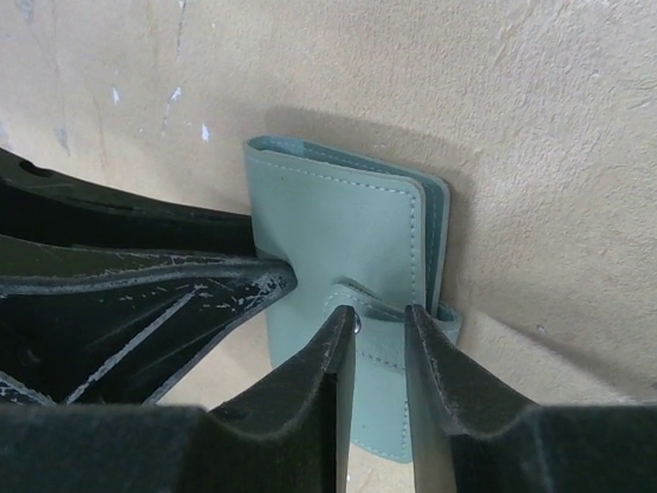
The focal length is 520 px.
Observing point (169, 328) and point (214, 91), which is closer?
point (169, 328)

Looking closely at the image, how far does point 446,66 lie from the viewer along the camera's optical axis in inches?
5.20

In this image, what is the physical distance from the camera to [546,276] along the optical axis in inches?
5.15

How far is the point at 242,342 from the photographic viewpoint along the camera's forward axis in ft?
0.852

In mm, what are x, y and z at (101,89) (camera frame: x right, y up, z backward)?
(-112, 78, -268)

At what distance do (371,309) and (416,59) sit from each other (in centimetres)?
7.9

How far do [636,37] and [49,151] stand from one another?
0.344 m

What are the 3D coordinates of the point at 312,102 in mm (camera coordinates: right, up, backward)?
(-5, 47, -170)

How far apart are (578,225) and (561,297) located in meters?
0.021

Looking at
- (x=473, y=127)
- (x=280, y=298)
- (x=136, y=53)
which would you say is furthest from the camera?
(x=136, y=53)

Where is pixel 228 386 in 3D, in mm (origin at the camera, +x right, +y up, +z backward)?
(-55, -78, -290)

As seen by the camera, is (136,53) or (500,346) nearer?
(500,346)

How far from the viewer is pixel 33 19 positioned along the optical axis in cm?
29.3

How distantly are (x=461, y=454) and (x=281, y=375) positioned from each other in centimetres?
5.0

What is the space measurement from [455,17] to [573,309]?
80 mm

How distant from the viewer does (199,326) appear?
17.7 cm

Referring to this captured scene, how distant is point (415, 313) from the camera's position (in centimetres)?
13.1

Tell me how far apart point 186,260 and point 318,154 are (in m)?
0.053

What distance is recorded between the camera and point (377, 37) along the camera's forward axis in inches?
5.66

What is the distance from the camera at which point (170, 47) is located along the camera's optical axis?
0.703 feet

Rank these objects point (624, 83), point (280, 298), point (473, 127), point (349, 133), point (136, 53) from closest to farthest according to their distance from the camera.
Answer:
point (624, 83) → point (473, 127) → point (349, 133) → point (280, 298) → point (136, 53)

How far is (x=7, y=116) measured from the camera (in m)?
0.377

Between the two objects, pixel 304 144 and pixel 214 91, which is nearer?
pixel 304 144
